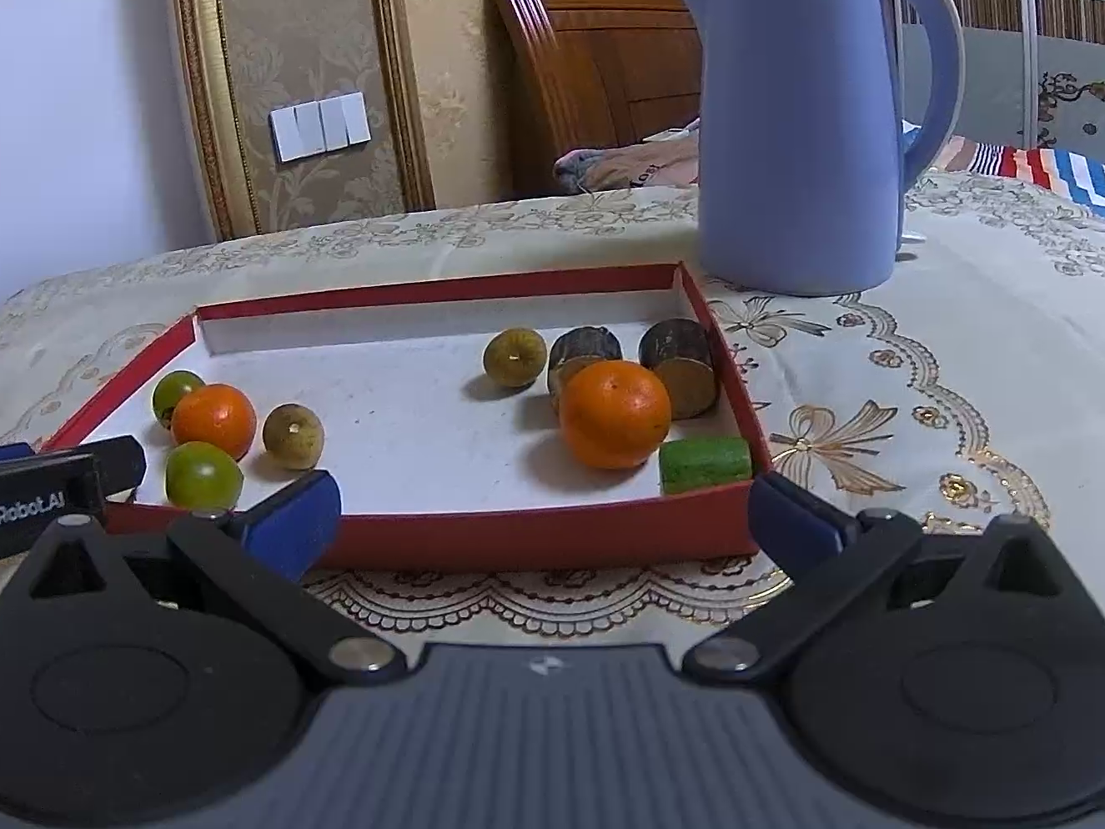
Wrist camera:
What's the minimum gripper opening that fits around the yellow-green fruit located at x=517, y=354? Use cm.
3.1 cm.
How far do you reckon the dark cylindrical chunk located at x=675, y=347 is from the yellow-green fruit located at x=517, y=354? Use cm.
7.6 cm.
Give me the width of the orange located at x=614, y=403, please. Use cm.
4.2 cm.
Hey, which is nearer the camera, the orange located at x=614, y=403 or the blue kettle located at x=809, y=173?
The orange.
